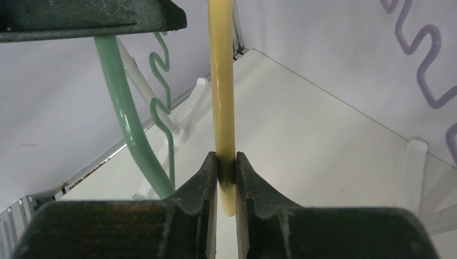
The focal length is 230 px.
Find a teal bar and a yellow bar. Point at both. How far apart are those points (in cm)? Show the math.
Teal bar: at (124, 113), depth ~ 12.8 cm
Yellow bar: at (222, 147), depth ~ 12.7 cm
Difference in the image plane ~ 5.7 cm
Depth difference = 12.8 - 12.7 = 0.1 cm
Straight-line distance = sqrt(difference in the image plane**2 + depth difference**2) = sqrt(5.7**2 + 0.1**2) = 5.7 cm
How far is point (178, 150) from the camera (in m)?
0.578
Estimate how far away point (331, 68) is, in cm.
51.7
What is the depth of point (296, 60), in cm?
59.1
